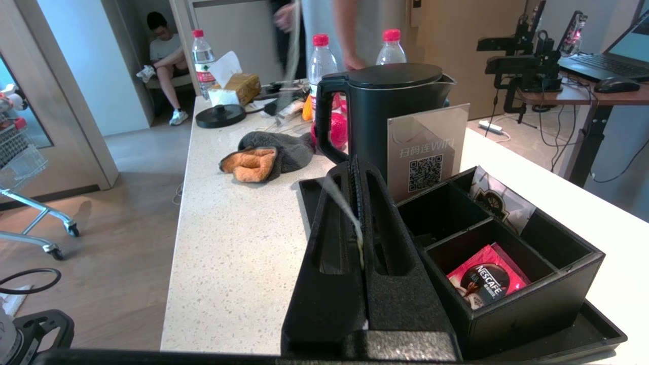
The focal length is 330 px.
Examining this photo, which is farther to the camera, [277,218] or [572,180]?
[572,180]

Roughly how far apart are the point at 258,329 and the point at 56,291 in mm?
1856

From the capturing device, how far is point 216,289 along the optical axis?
15.38 inches

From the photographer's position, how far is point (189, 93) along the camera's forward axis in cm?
400.2

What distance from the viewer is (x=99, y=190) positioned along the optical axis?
249.4 cm

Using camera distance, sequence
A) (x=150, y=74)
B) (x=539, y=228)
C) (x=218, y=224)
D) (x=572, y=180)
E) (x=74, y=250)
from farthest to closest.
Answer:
(x=150, y=74) → (x=74, y=250) → (x=572, y=180) → (x=218, y=224) → (x=539, y=228)

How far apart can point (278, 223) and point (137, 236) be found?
179.5 cm

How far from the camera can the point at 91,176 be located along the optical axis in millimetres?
2357

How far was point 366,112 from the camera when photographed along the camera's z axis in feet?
1.323

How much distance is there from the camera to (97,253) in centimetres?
184.6

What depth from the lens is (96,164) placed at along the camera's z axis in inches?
91.54

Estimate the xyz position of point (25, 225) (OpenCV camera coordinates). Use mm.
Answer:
(-1971, 259, 2123)

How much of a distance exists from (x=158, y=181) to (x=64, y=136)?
0.651m

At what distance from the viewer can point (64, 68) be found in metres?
2.130

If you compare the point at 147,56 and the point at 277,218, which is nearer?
the point at 277,218

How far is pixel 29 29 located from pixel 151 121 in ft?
5.735

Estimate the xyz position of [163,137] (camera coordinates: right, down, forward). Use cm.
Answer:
(-164.5, -48.4, 328.1)

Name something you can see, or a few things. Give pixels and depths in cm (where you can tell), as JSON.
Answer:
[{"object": "red coffee packet", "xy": [484, 282], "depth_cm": 30.2}, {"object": "kettle", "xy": [388, 114], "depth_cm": 38.9}, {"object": "thin pale string", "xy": [357, 225]}, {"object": "QR code", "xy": [426, 149], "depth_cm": 39.4}]
